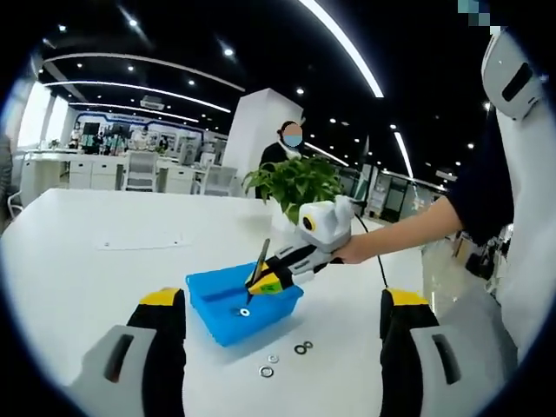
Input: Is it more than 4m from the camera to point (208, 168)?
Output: no
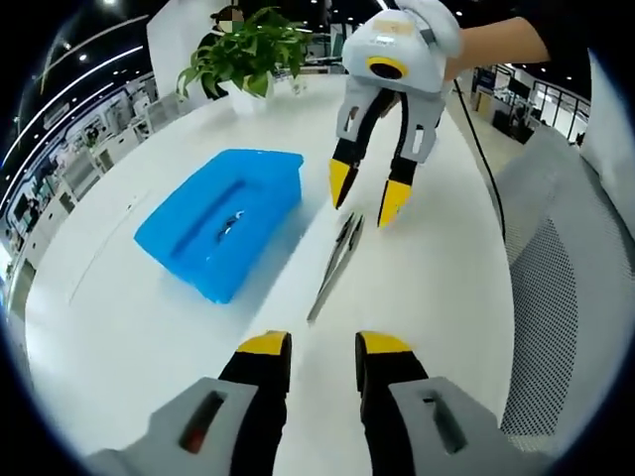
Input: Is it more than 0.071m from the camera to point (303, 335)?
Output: yes
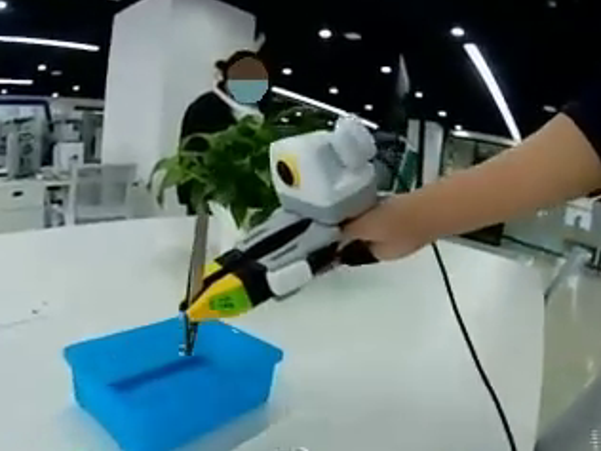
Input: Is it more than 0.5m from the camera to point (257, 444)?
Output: no
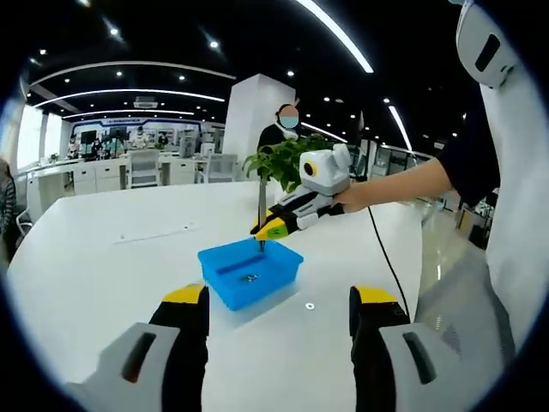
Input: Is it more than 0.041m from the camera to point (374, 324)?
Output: yes
